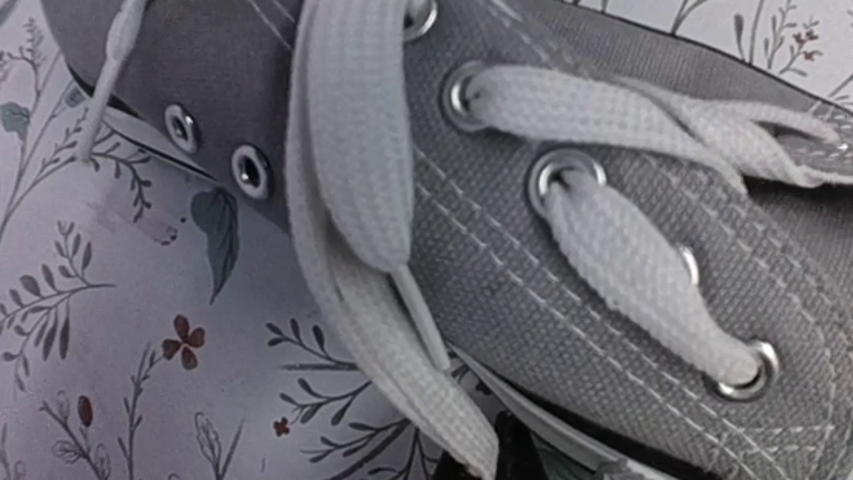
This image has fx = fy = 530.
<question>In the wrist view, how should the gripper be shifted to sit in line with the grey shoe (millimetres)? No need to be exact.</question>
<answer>right 20, then up 54</answer>
